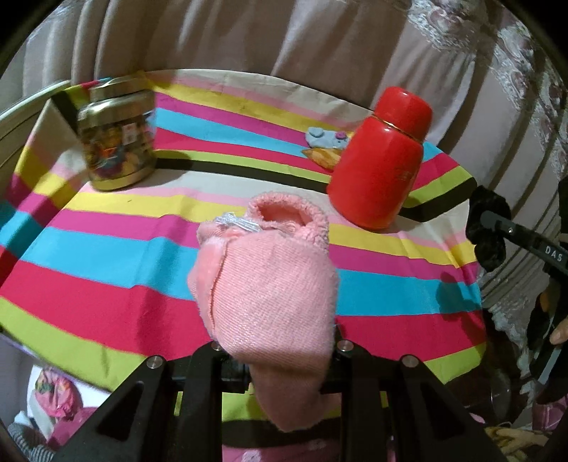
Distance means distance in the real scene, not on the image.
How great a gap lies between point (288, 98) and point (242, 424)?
0.608 m

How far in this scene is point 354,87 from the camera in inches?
17.34

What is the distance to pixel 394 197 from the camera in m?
0.296

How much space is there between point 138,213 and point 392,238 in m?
0.394

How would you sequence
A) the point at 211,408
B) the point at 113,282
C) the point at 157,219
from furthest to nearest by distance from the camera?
the point at 157,219, the point at 113,282, the point at 211,408

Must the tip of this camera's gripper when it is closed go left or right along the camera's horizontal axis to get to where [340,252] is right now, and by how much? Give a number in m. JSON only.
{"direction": "right", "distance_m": 0.083}

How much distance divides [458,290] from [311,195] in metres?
0.325

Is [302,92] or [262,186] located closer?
[262,186]

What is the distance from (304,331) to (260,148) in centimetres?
46.0

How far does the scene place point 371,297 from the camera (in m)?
0.245

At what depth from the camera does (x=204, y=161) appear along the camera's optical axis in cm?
37.0

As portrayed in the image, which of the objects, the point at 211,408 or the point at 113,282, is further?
the point at 113,282

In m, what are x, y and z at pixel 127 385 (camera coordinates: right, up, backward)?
(-0.055, -0.051, -0.053)

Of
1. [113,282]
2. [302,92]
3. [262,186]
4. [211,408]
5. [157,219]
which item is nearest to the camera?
[211,408]

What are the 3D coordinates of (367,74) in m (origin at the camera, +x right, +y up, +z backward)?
(0.224, 0.430, -0.403)

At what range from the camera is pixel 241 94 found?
1.459 feet

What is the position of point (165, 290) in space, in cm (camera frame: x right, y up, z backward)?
(-11.0, -4.5, -19.1)

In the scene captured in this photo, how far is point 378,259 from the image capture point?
0.295 m

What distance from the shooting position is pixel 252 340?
7.2 cm

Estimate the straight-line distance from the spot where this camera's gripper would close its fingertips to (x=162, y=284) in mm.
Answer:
131

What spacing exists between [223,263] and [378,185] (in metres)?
0.280

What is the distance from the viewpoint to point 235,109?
0.464m

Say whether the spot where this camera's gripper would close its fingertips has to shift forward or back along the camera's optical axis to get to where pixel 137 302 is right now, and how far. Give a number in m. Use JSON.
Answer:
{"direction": "forward", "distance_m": 0.044}

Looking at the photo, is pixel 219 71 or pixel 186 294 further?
pixel 219 71

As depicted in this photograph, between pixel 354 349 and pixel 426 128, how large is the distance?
321 millimetres

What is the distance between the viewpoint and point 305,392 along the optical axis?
0.073 m

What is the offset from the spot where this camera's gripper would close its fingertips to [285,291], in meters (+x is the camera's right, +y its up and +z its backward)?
(0.003, 0.017, 0.051)
